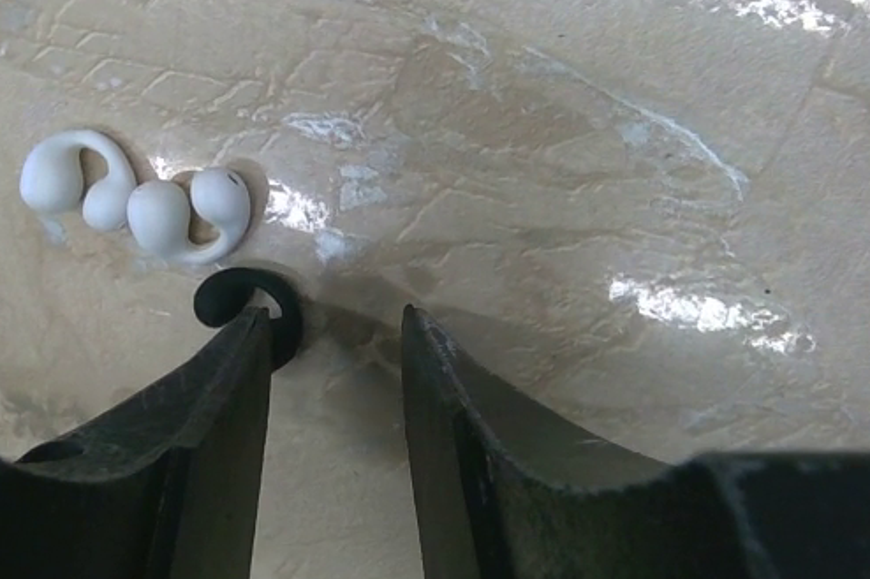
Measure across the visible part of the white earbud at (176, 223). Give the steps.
Actual size ~ 2.7 cm
Edges: (133, 233), (251, 206)
Size in pixels = sqrt((251 - 133)**2 + (233 - 206)**2) = 121 px
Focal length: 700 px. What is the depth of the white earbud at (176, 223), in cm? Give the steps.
Depth = focal length * actual size / size in pixels = 700 * 2.7 / 121 = 15.6 cm
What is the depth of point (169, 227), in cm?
15.5
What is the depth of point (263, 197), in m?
0.160
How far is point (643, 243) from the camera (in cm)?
13.9
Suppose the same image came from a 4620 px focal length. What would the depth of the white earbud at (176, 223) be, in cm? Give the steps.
Depth = focal length * actual size / size in pixels = 4620 * 2.7 / 121 = 103.1 cm
